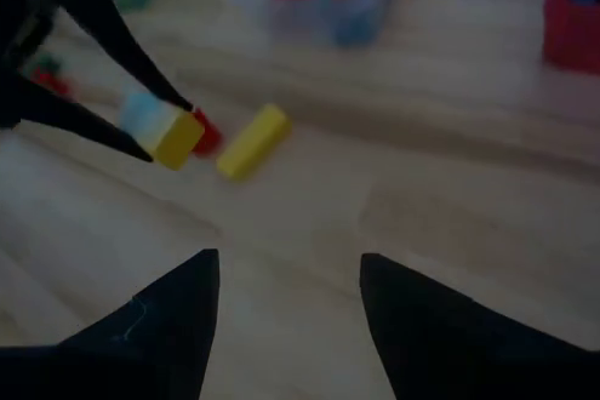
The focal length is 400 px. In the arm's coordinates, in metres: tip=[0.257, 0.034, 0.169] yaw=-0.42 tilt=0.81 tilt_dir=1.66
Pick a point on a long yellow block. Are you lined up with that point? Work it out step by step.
Long yellow block: pixel (268, 130)
Going straight down, the gripper lands at: (398, 304)
Offset right in the picture ≈ -0.092 m
Offset up in the picture ≈ 0.149 m
Picture right, in the arm's axes = (cos(yaw), sin(yaw)) = (cos(-0.42), sin(-0.42)) = (0.913, -0.408)
Picture up, in the arm's axes = (-sin(yaw), cos(yaw)) = (0.408, 0.913)
Move = offset right · picture right + offset up · picture up = -0.092 · (0.913, -0.408) + 0.149 · (0.408, 0.913) = (-0.023, 0.174) m
Target = tip + move = (0.257, 0.034) + (-0.023, 0.174) = (0.234, 0.208) m
Length of the move = √((-0.023)² + 0.174²) = 0.176 m
Lined up (within 0.02 m)? 0.176 ≥ 0.02, so no
